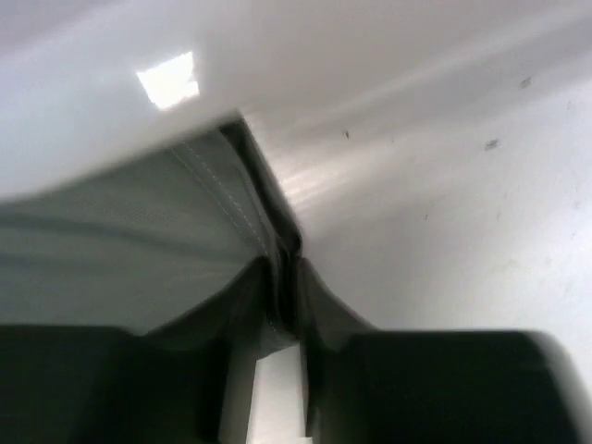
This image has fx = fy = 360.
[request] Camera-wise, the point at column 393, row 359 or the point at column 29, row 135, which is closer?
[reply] The point at column 393, row 359.
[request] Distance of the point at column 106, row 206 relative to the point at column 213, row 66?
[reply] 0.071 meters.
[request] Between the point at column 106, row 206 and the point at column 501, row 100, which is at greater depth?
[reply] The point at column 106, row 206.
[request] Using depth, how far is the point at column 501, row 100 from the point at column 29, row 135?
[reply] 0.179 meters.
